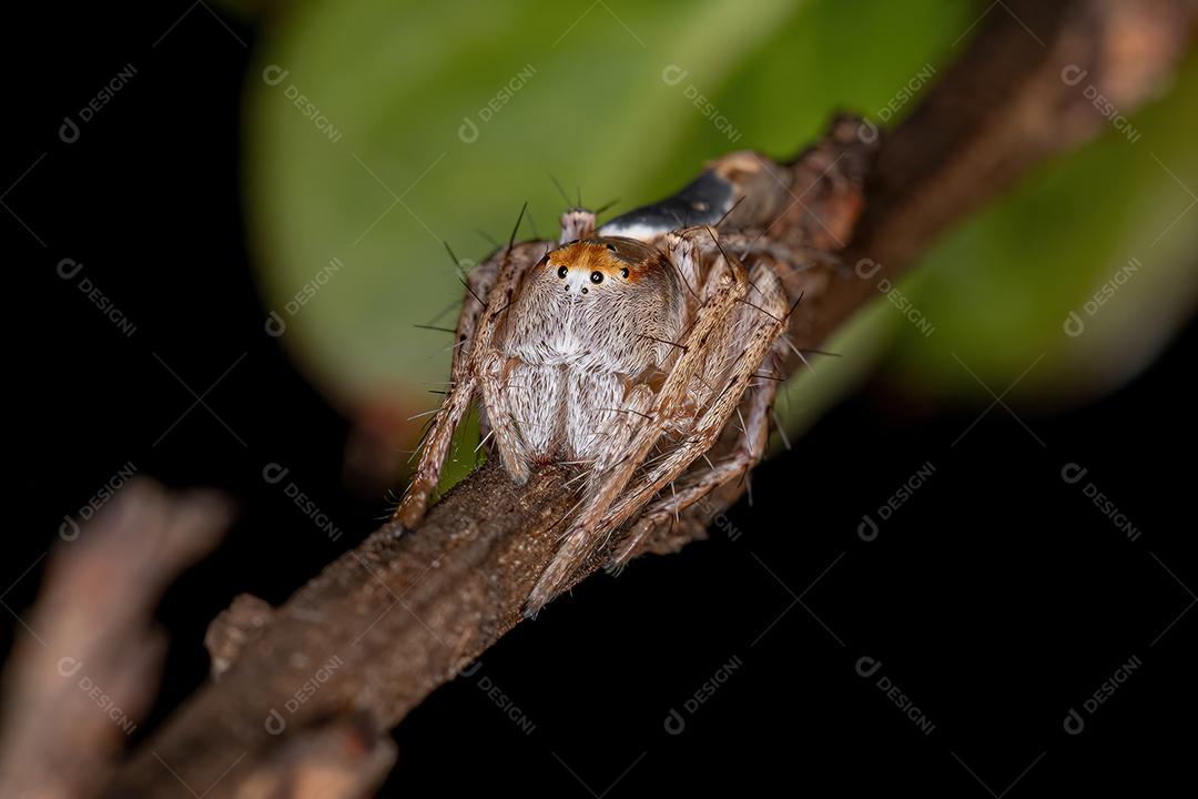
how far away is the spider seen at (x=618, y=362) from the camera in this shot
1.4 inches
